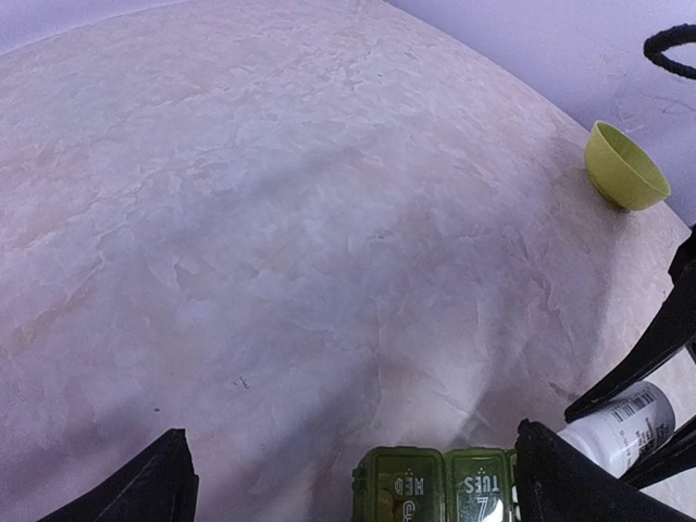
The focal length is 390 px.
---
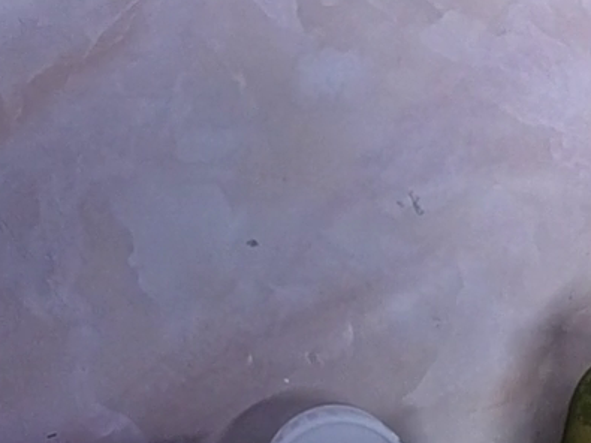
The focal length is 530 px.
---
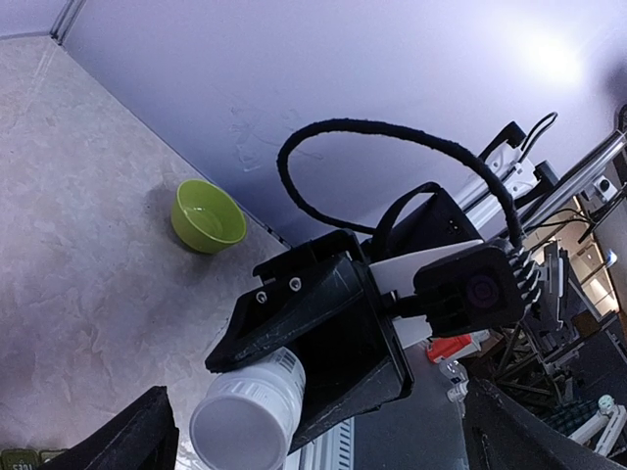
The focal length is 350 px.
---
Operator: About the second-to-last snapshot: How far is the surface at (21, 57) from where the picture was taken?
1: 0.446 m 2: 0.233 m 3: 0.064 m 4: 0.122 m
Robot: 4
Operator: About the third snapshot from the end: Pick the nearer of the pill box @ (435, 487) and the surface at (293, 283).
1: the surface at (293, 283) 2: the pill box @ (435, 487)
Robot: 2
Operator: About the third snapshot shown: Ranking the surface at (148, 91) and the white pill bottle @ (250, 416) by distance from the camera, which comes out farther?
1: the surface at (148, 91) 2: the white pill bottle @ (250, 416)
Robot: 1
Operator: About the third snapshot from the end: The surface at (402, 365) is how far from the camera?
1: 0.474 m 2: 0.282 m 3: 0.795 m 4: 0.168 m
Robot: 4
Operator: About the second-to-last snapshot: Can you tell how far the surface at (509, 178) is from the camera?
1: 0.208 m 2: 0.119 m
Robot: 2
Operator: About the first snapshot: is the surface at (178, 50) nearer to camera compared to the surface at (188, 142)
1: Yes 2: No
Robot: 2
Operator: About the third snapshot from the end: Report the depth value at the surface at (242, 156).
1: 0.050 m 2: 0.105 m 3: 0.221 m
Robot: 3
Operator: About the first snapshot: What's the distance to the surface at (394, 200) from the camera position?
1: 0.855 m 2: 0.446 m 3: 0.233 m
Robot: 3
